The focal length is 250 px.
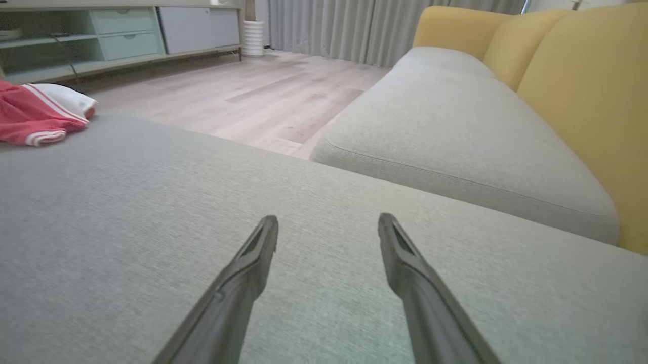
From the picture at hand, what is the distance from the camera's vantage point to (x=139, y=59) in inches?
68.30

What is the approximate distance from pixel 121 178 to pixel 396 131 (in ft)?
1.425

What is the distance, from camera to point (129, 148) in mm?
311

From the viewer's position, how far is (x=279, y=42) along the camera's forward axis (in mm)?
3524

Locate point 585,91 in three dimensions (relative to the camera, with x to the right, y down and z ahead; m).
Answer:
(0.685, -0.290, 0.614)

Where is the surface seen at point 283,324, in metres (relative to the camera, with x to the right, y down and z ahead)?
(-0.024, 0.073, 0.147)

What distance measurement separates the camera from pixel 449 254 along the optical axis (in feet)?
0.683

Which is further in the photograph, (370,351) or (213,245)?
(213,245)

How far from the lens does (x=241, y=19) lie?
2.496 m

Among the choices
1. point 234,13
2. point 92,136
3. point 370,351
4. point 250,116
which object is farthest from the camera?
point 234,13

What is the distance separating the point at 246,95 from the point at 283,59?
1537 millimetres

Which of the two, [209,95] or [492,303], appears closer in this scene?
[492,303]

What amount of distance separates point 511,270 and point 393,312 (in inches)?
4.66

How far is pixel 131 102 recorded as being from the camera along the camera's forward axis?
147.7cm

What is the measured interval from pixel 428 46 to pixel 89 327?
2788mm

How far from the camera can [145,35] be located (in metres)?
1.713

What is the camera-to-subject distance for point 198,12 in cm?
201.8
